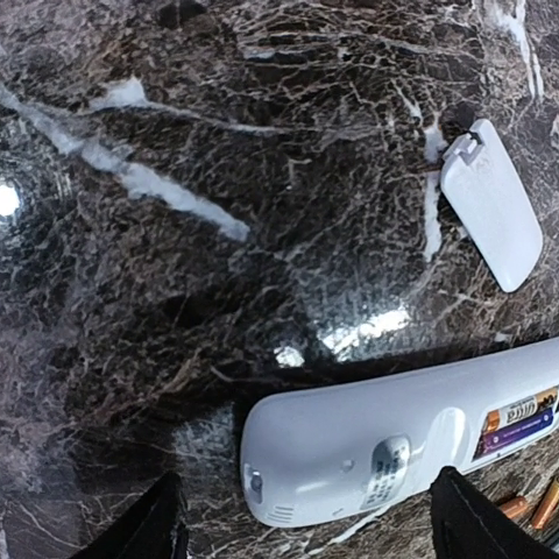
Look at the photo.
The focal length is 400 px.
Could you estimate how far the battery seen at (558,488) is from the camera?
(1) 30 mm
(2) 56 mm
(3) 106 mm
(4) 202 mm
4
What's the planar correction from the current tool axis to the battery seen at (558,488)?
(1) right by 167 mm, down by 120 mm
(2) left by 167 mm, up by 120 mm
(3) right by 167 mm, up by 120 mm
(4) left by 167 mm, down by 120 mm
1
